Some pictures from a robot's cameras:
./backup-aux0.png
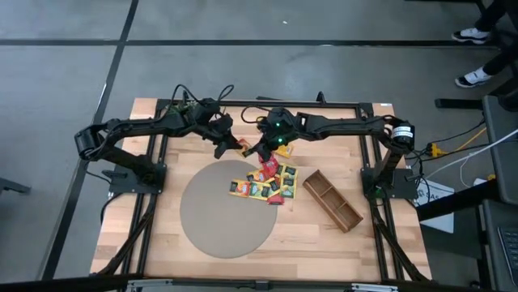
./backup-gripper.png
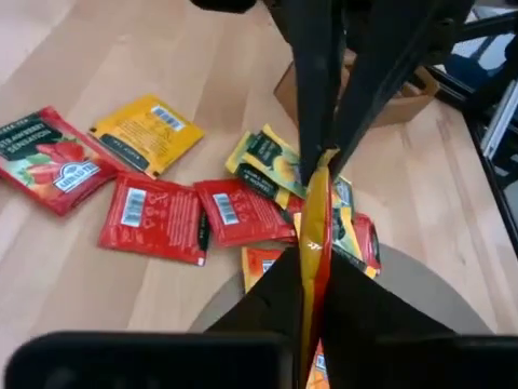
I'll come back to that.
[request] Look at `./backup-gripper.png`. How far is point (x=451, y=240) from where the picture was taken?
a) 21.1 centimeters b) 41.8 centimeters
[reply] b
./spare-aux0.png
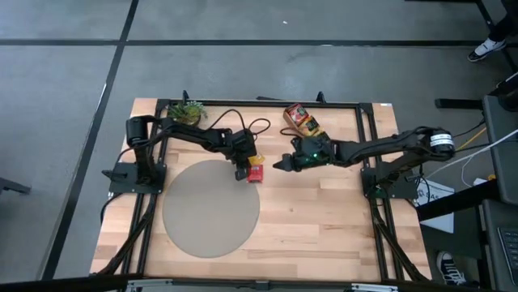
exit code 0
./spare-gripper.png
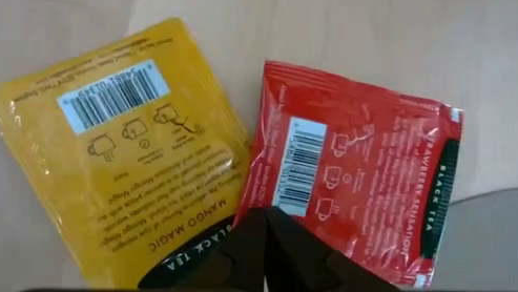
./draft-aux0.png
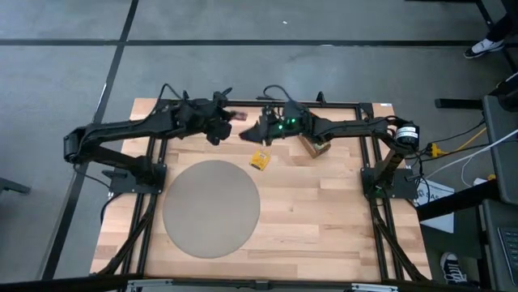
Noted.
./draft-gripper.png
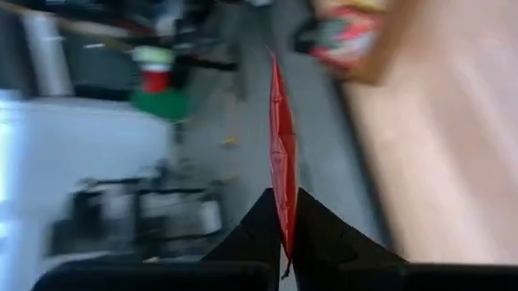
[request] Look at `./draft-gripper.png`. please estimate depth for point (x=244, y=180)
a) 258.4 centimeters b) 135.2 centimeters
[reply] a
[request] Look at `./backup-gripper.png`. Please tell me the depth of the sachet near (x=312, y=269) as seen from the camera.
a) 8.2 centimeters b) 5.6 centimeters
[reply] a
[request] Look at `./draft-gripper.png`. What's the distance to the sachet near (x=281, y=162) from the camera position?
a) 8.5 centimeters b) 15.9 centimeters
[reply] a
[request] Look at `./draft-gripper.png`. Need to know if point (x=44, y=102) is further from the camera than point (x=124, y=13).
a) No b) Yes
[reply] b
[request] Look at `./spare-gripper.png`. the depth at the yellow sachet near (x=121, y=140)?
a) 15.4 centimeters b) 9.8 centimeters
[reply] b
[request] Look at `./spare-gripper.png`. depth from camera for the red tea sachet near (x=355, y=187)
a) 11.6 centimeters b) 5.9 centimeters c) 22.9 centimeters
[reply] a
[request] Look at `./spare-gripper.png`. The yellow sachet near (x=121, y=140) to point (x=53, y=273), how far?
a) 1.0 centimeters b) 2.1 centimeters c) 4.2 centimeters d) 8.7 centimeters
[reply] c
